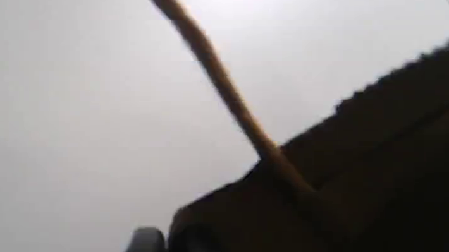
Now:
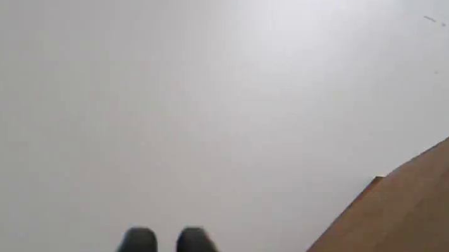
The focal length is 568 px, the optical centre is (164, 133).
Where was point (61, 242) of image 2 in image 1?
[43, 130]
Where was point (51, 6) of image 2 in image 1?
out of view
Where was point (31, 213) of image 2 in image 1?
[13, 85]
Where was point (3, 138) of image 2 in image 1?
out of view
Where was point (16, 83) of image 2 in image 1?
out of view
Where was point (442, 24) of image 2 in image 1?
out of view
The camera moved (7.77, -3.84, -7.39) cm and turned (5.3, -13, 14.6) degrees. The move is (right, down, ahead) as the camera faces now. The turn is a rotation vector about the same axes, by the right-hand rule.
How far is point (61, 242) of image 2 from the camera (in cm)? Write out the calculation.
In image 1: (43, 130)
Lens distortion: small
With the camera's turn undone = (43, 130) rotated by (-5.3, 13, -14.6) degrees = (182, 196)
Parallax in x = 182 - 61 = 121 px
Pixels from centre = 182 - 164 = 18 px
Depth = (focal length * move right - pixels from centre * move ahead) / parallax = (568 * 7.77 - 18 * (-7.39)) / 121 = (4413.36 - (-133.02)) / 121 = 4546.38 / 121 = 37.6 cm
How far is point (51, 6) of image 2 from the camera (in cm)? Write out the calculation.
In image 1: out of view, so can't triangulate
Depth by eye ≈ 44.9 cm
